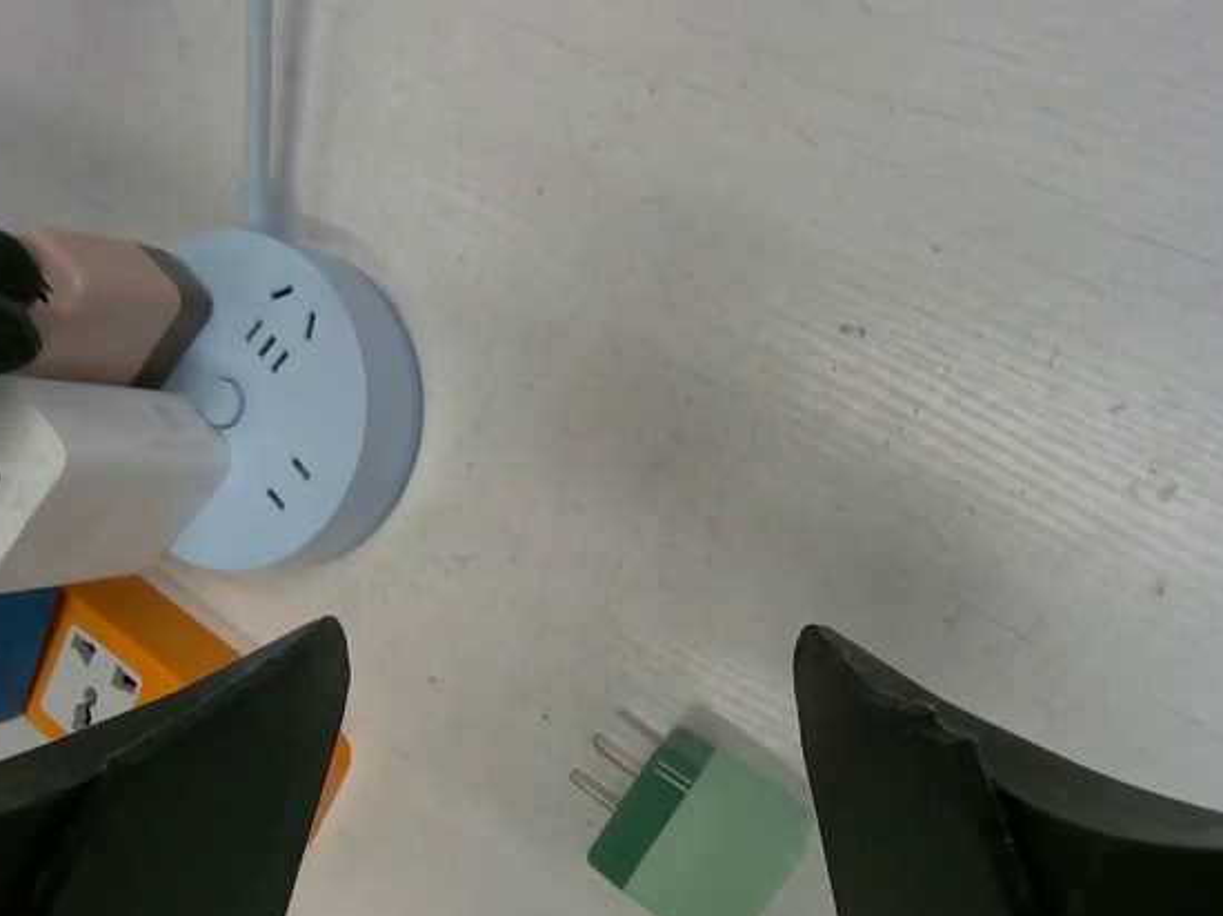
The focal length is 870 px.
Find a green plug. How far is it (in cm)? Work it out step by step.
Position in the image: (706, 834)
Opposite edges: (629, 896), (730, 753)
Size in pixels = sqrt((730 - 629)**2 + (896 - 753)**2) = 175 px
True size ~ 4.5 cm
Distance from the camera = focal length * true size / size in pixels = 870 * 4.5 / 175 = 22.4 cm
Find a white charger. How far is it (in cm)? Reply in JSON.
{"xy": [67, 483], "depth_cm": 21.2}
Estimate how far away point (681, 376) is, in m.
0.239
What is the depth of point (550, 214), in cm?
24.9
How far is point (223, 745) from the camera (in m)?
0.102
